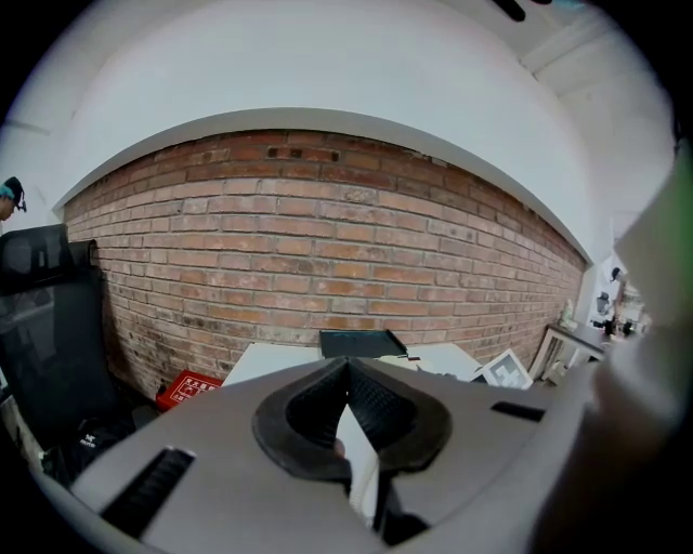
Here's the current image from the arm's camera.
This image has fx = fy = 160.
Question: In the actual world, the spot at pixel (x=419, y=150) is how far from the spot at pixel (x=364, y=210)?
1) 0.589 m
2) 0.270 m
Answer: 2

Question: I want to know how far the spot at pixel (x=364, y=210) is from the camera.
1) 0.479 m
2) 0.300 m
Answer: 1

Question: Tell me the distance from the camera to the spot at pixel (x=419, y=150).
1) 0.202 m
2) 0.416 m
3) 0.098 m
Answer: 2

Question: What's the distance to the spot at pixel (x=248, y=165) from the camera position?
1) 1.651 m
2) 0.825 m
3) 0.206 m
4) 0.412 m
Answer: 4

